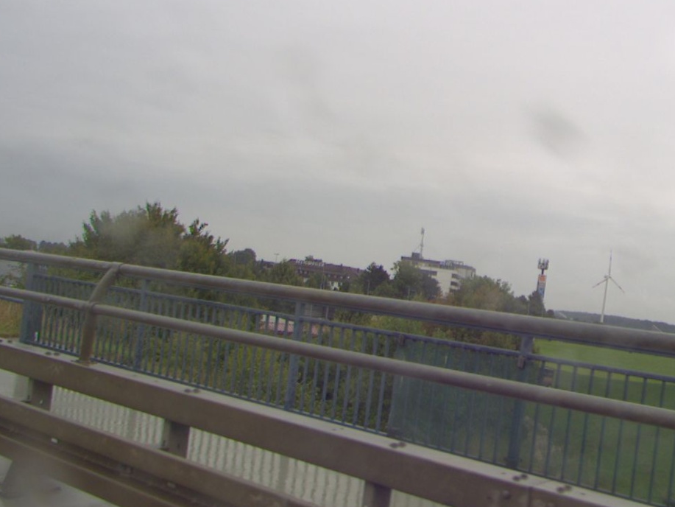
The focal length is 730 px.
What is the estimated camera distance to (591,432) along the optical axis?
4933mm

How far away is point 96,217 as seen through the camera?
185ft

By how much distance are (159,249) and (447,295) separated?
61.0ft

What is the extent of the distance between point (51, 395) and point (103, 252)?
46.5 meters

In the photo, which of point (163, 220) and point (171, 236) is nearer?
point (171, 236)

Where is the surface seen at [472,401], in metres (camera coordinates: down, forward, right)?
(1.13, 5.68, 1.07)

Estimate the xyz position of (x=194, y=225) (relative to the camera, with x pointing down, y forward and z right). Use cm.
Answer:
(-185, 5720, -1019)

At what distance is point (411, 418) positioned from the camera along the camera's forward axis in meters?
6.03

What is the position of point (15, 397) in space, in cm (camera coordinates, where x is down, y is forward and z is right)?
(135, 763, -302)

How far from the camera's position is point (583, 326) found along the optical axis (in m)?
2.52

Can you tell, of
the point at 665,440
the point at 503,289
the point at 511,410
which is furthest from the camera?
the point at 503,289

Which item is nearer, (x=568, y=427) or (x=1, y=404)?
(x=568, y=427)

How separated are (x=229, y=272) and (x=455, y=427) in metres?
39.8

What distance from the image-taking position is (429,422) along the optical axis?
19.4 feet

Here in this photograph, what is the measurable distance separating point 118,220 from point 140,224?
2.28 metres

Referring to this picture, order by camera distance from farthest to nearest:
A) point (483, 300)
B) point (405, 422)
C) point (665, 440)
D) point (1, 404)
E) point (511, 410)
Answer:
point (483, 300) > point (1, 404) > point (405, 422) > point (511, 410) > point (665, 440)

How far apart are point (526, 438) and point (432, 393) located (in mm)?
908

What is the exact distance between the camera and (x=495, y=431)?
214 inches

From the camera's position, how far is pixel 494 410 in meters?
5.50

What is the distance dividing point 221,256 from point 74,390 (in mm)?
40988

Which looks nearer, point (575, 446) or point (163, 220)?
point (575, 446)

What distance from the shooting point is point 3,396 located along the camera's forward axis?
7.66 metres

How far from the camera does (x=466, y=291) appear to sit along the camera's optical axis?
57.2 meters
